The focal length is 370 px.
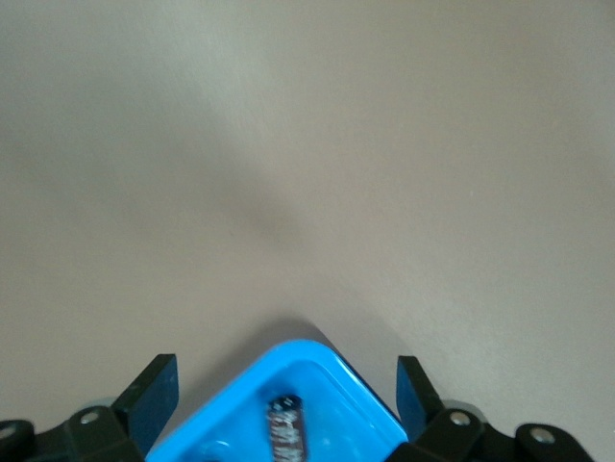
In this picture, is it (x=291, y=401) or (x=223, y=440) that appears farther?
(x=223, y=440)

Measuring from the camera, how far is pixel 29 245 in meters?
0.30

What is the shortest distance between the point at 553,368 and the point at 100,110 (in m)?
0.42

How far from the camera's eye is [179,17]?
0.29 m

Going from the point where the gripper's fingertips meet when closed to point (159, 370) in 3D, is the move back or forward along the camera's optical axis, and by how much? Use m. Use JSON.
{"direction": "back", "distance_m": 0.030}

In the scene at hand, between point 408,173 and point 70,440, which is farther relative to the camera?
point 408,173

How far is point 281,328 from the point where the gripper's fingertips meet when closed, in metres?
0.14

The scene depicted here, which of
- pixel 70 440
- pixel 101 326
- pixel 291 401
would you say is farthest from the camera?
pixel 101 326

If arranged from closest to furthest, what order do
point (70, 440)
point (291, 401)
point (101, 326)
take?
point (70, 440)
point (291, 401)
point (101, 326)

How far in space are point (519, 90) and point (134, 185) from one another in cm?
31.5

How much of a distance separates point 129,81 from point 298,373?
0.27 meters

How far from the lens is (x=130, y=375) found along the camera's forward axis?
303 millimetres

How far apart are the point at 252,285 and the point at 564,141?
0.903ft

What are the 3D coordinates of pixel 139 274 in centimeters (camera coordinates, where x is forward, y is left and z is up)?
(29.8, 13.7, -3.2)

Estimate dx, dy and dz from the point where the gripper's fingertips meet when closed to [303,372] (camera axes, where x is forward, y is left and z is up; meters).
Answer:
(0.134, -0.004, -0.048)

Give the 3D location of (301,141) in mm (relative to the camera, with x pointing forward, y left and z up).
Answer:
(293, 7, 74)

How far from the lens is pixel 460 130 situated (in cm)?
29.4

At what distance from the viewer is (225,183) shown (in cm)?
29.5

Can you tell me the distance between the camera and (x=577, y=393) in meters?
0.31

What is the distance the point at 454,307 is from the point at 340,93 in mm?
194

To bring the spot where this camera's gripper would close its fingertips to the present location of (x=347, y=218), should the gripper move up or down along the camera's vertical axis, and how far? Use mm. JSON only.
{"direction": "up", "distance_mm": 76}

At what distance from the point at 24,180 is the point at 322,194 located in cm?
23.7

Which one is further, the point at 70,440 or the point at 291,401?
the point at 291,401

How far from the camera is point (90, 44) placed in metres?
0.29

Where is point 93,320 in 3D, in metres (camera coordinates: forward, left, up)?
(0.300, 0.176, -0.069)

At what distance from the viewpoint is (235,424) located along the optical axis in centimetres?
30.0

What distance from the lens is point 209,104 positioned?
0.955 feet
